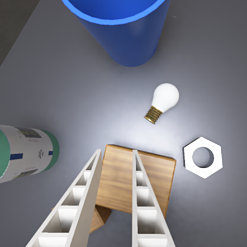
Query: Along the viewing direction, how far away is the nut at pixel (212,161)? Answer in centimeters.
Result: 18.9 cm
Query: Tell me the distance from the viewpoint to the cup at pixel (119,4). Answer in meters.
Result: 0.200 m
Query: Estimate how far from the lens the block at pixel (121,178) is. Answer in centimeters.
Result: 17.6 cm
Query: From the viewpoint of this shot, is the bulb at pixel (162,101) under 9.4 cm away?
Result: no
